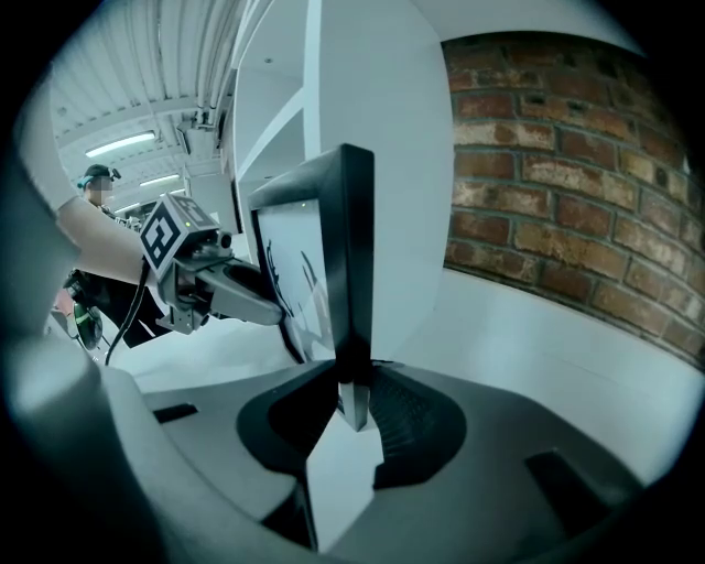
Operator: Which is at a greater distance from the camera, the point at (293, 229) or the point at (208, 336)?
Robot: The point at (208, 336)
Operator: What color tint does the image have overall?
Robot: A cool, bluish-green tint.
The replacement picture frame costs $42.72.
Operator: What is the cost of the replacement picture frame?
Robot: The replacement picture frame costs $42.72.
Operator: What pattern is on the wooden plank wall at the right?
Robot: It's a brick wall, not wooden planks.
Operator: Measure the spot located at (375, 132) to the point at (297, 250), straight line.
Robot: 11 centimeters
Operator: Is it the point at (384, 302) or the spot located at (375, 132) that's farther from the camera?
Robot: The point at (384, 302)
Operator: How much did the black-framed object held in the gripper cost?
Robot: The photo doesn't show what the black-framed object cost, so I can't tell.
